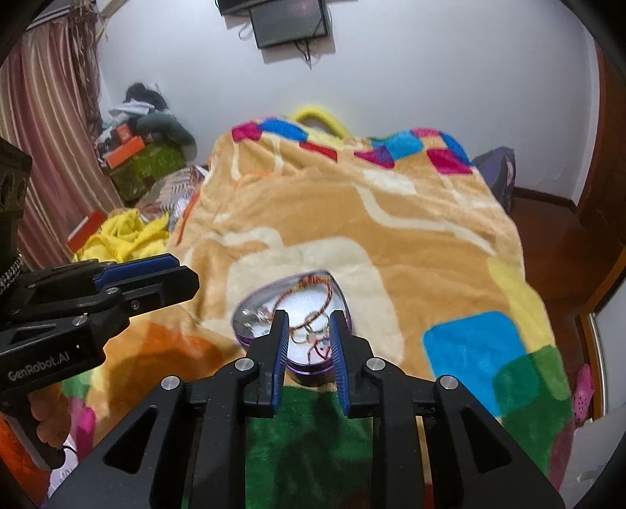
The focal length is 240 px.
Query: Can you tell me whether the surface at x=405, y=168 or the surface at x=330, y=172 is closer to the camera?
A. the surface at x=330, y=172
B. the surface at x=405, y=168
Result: A. the surface at x=330, y=172
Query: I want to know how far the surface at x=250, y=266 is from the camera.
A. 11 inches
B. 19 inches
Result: A. 11 inches
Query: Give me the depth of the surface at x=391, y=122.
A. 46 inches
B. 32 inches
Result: A. 46 inches
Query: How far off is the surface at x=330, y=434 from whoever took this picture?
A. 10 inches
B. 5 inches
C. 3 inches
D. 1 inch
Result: B. 5 inches
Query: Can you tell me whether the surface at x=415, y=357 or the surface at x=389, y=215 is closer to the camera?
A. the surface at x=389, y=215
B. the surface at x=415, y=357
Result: B. the surface at x=415, y=357
